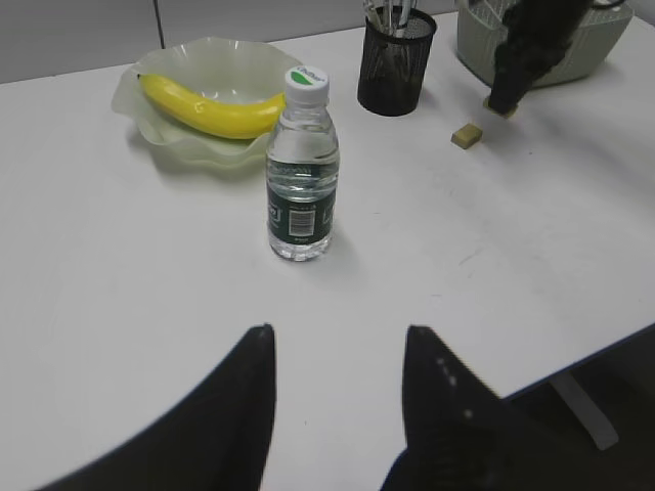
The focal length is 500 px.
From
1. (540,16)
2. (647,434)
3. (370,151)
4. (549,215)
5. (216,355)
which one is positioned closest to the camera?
(216,355)

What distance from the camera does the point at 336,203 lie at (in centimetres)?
50.8

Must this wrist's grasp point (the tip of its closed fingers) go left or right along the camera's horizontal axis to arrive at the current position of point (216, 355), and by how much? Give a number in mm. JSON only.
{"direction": "left", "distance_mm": 87}

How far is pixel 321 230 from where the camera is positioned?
429mm

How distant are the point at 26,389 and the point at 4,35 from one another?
0.43 meters

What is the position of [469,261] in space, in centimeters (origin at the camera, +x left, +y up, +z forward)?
(-13.1, -3.3, 46.6)

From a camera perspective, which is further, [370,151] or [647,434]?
[647,434]

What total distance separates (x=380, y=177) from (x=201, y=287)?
225 mm

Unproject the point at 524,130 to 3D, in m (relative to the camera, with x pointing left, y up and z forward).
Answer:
(-0.240, 0.116, 0.619)

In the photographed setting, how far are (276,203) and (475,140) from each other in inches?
11.58

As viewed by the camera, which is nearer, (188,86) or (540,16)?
(540,16)

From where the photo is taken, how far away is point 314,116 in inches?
14.01

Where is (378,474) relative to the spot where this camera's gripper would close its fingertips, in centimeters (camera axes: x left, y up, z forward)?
(-3.0, -12.8, 21.3)

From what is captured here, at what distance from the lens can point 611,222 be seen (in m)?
0.52

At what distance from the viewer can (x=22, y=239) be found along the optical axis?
449 millimetres

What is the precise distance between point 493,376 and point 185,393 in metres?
0.23

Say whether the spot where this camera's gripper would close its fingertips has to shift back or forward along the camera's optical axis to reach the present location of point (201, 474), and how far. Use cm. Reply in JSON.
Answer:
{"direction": "back", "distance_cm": 5.6}

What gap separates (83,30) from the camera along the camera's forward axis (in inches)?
24.23

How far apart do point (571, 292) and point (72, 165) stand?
0.50 metres

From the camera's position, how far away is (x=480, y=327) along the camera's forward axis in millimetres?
416

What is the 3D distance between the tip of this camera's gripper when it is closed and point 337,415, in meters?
0.26

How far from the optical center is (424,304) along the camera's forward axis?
0.43 m

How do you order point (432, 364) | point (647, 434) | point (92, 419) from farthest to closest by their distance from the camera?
point (647, 434), point (92, 419), point (432, 364)

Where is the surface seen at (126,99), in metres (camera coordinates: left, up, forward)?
(0.213, 0.133, 0.537)

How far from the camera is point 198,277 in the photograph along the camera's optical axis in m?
0.43

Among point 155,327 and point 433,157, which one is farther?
point 433,157

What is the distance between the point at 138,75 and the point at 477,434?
57.8 centimetres
